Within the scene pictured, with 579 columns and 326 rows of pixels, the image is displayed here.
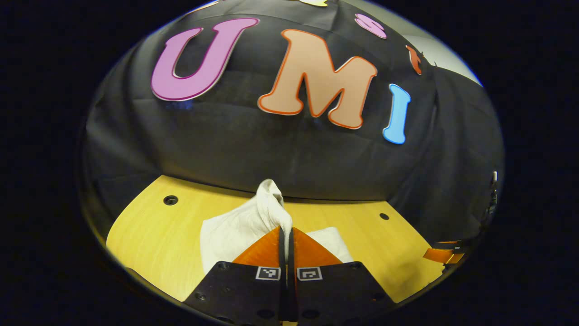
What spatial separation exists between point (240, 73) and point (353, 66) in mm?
299

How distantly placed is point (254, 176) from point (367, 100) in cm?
44.1

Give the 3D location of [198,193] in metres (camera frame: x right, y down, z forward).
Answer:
(-0.320, 0.110, 0.432)

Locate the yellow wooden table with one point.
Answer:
(154,235)

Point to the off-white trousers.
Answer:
[235,231]

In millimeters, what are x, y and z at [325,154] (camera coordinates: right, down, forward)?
(112, -40, 428)

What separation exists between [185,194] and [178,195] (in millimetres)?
25

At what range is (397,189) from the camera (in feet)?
1.948

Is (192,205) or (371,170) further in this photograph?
(371,170)

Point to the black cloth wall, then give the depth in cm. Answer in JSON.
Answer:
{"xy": [289, 150], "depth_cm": 40.5}

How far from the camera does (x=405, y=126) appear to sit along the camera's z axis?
1.378 ft

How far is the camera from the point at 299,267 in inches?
2.79

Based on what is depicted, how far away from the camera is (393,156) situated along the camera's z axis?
48.0 centimetres

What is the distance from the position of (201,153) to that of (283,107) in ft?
0.918

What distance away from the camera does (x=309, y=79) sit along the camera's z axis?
29.5 centimetres

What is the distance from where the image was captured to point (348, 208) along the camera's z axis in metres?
0.538

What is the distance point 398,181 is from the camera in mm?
560

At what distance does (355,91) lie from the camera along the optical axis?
325 millimetres

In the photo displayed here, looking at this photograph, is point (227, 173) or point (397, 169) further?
point (397, 169)

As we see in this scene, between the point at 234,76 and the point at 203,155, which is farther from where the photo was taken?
the point at 203,155
